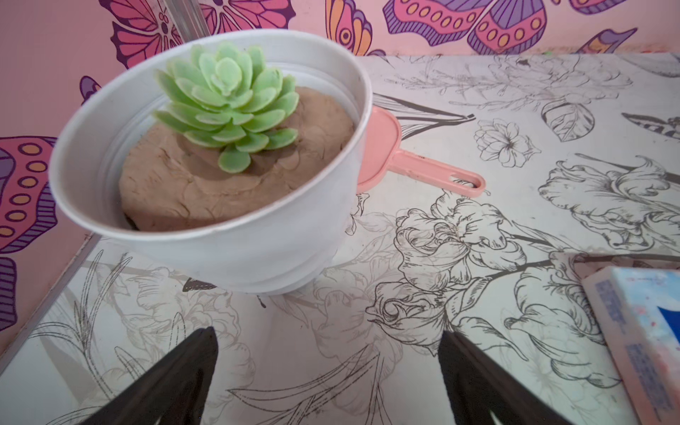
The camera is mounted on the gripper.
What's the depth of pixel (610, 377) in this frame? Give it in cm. Approximately 13.1 centimetres.
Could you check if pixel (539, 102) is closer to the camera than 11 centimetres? Nope.
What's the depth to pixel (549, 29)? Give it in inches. Approximately 11.8 inches.
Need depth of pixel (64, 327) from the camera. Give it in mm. Approximately 173 millimetres.
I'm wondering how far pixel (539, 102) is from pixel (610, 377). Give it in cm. Approximately 24.7 centimetres.
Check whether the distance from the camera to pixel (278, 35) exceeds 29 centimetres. Nope.
